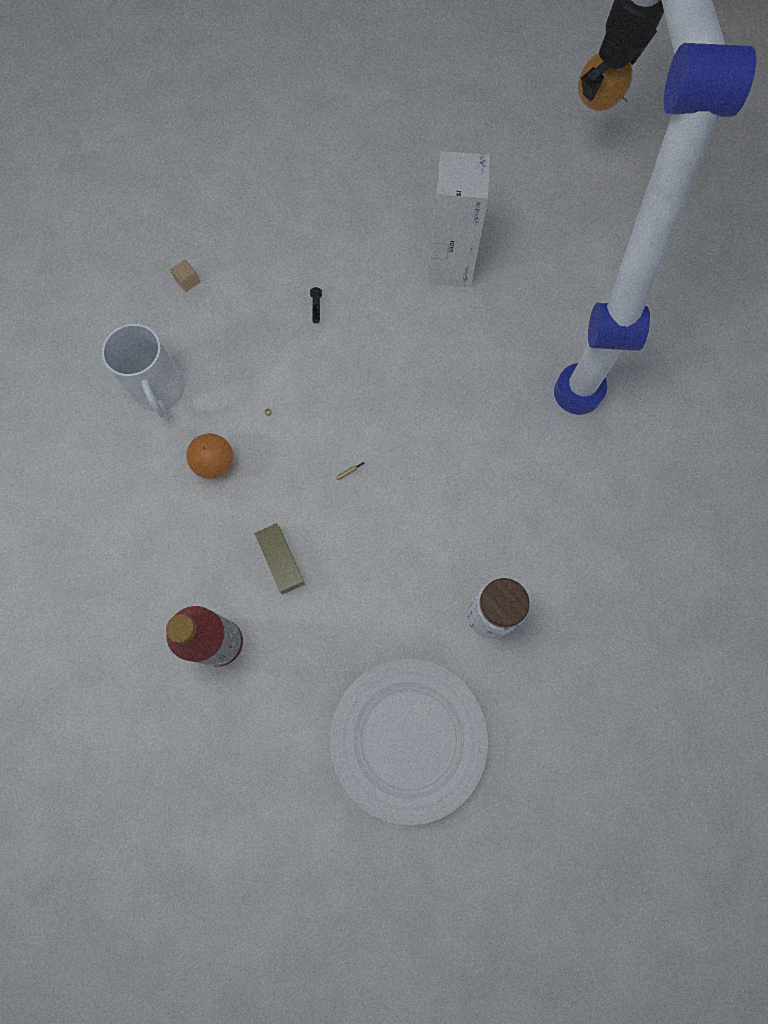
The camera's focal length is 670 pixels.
Give the depth of the mug located at (137, 355) relative to the camera. [cm] Just the number.
98.7

i need the depth for the box located at (458, 217)
[cm] Just the number.
91.5

Straight-line distance, the jar located at (498, 608) to the block located at (279, 558) in cm? Just the number.
30.9

How much distance separates the camera from point (355, 671) in cm? Just the number.
90.3

Distance of the block located at (279, 558) from the lens in cm? Just the number.
92.1

What's the spatial distance between the mug located at (137, 355) and the box located at (458, 217) in cm? Just the number.
49.9

Camera distance of point (409, 825) in cm? Just the number.
85.1

Can you tell how far point (476, 727) is from the camera in cm? Just the number.
86.9

